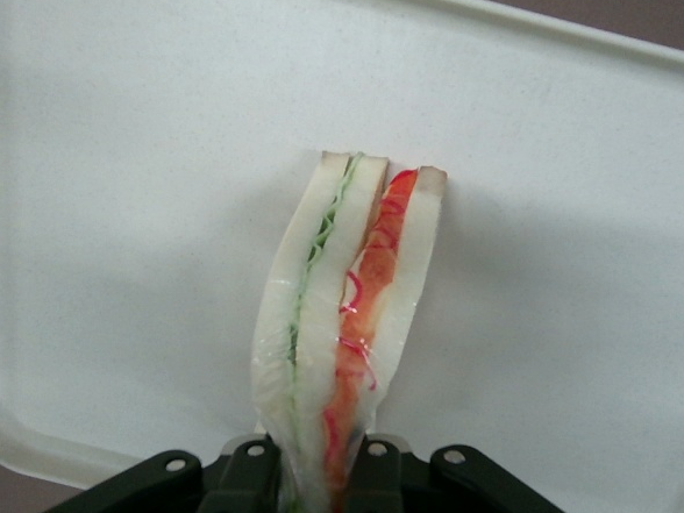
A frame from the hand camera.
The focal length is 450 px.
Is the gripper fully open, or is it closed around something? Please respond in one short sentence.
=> The gripper is closed around an object.
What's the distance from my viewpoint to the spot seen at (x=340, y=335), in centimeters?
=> approx. 12.9 cm
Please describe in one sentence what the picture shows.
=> A black gripper holds a plastic-wrapped sandwich with green and red fillings above a white tray.
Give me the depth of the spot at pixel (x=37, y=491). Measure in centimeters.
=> approx. 26.2 cm
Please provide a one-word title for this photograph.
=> Sandwich
